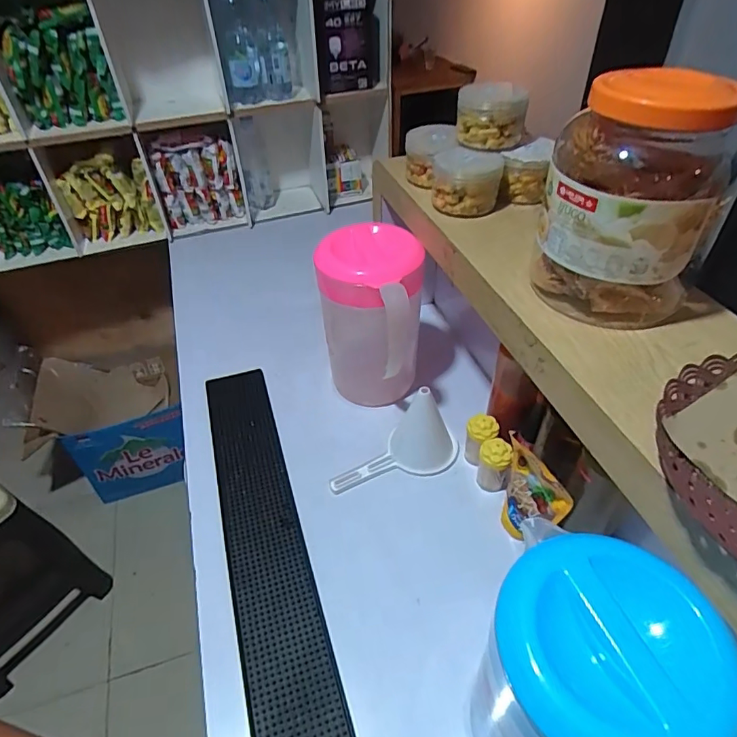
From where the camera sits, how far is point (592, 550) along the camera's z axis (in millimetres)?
368

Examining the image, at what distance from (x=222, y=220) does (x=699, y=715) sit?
1.261 meters

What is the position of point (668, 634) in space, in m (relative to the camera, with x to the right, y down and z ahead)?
(0.184, 0.163, 0.308)

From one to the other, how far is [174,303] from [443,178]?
2.697 ft

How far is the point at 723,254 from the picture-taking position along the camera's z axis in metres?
1.835

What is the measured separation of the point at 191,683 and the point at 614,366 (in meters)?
1.305

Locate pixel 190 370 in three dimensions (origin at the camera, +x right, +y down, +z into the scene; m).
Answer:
(-0.421, 0.006, 1.183)

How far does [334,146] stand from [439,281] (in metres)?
0.681

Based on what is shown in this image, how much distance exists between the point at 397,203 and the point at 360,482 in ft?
1.408

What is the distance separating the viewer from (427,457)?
73.7 centimetres

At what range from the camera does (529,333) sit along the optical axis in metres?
0.497

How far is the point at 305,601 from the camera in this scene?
1.997 feet

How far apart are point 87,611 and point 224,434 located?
1002 mm

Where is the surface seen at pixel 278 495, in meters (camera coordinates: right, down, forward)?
(-0.127, 0.180, 0.708)

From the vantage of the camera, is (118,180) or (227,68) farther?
(118,180)

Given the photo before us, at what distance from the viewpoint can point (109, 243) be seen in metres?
1.186

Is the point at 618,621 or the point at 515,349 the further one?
the point at 515,349

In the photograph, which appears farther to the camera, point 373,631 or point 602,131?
point 373,631

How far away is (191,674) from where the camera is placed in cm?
125.9

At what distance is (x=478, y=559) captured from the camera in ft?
2.061

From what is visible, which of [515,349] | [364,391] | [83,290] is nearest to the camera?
[515,349]

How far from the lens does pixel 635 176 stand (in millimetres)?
437

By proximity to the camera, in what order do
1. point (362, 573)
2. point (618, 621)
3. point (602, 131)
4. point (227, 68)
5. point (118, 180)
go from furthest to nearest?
point (118, 180)
point (227, 68)
point (362, 573)
point (602, 131)
point (618, 621)
